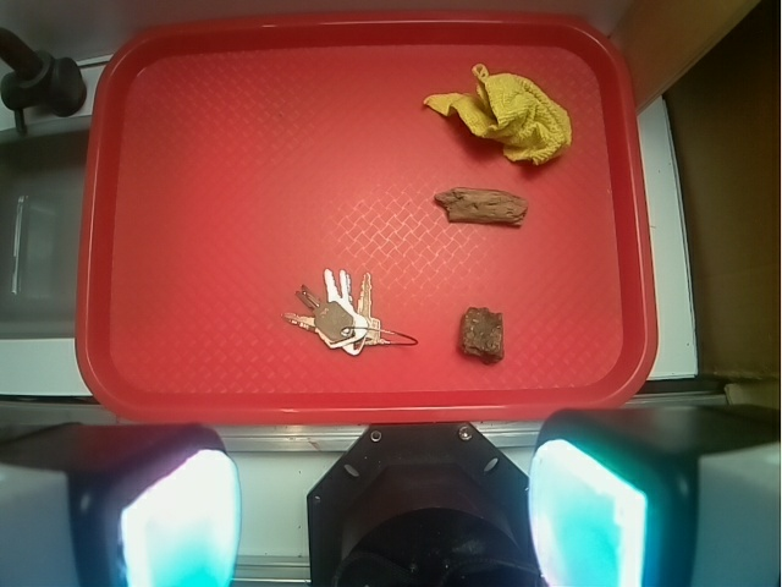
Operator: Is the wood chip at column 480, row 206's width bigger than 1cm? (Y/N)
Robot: Y
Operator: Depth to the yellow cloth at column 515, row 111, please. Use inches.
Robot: 10.5in
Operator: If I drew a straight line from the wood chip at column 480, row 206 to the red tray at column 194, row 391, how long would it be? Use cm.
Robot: 24.9cm
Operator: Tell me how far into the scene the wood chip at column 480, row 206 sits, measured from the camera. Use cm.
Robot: 29.5cm
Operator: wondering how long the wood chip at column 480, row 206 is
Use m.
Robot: 0.067m
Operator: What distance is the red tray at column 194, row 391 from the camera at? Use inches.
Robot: 11.4in
